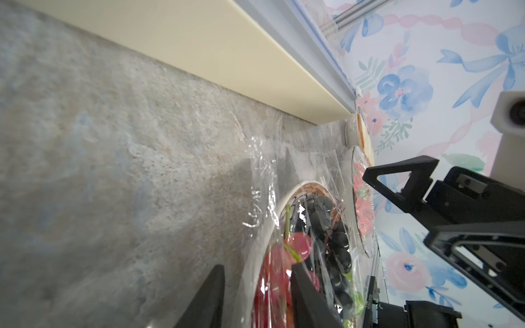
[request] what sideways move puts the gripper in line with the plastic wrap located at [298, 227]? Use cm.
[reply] right 2.8
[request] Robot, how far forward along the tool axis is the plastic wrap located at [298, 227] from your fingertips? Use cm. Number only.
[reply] 3.8
